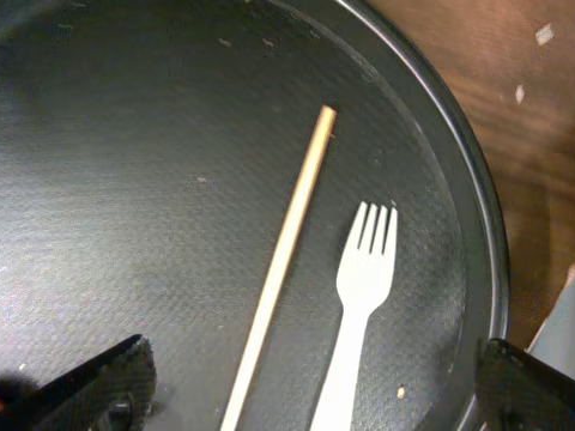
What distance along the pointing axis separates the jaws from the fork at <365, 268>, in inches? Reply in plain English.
Measured along the approach axis, the fingertips are short of the fork at <365, 268> by 4.0 inches.

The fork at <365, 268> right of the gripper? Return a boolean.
true

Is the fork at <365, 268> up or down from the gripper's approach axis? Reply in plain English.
To aim directly at the fork at <365, 268>, the end effector must shift, in its own frame, down.

